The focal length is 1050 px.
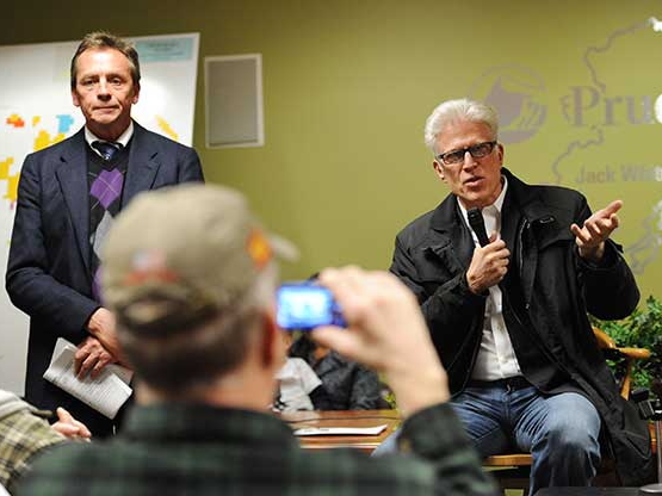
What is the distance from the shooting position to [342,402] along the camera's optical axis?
507 centimetres

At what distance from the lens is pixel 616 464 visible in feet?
10.1

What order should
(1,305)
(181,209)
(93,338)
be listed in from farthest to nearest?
(1,305) > (93,338) > (181,209)

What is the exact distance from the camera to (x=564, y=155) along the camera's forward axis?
5.29m

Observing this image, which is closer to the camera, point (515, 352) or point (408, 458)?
point (408, 458)

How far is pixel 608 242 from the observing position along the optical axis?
3.11 metres

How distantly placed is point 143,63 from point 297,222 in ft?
3.81

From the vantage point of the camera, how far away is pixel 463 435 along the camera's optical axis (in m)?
1.16

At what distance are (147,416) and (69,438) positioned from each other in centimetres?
121

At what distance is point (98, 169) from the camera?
3.15m

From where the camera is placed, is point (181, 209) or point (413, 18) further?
point (413, 18)

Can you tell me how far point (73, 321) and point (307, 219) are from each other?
8.84 feet

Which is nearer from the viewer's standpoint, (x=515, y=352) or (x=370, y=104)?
(x=515, y=352)

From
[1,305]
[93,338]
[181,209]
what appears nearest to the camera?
[181,209]

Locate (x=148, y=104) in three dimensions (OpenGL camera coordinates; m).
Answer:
(-0.87, 0.68, -4.97)

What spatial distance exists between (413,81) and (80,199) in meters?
2.74

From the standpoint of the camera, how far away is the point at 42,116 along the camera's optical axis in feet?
16.6

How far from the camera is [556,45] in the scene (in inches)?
210

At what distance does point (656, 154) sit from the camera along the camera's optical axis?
5180 mm

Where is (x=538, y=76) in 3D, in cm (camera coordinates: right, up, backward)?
(106, 88, -534)

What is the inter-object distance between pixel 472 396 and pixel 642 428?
52cm

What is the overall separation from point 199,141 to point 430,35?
136 cm

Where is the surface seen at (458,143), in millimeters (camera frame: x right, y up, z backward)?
(411, 336, -3368)
